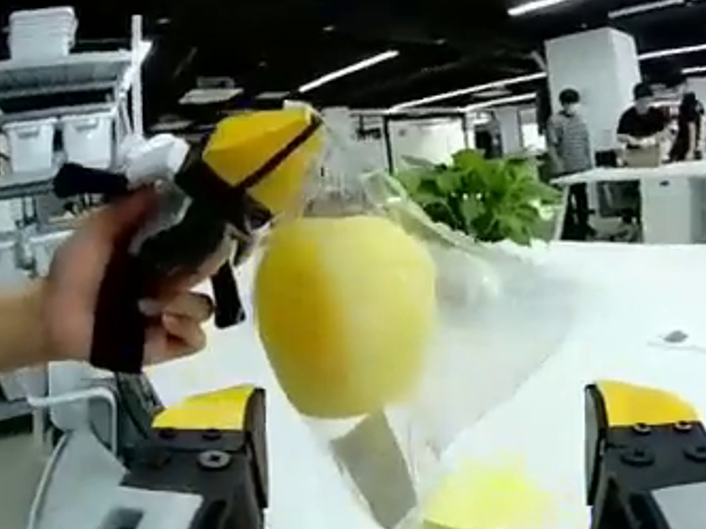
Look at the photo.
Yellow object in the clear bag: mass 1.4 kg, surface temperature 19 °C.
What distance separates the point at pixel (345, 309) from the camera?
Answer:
0.14 meters
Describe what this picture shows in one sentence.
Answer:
A rounded yellow object in a clear plastic bag is held up over a white table by a yellow-tipped gripper strapped to a person's hand, with a leafy green plant, shelves and people in the background.
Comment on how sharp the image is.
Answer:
The image is somewhat soft and blurry, especially around the yellow object and the plastic bag.
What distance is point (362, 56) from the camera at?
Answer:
5.20 meters
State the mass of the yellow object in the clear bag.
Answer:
Its mass is 1.4 kg.
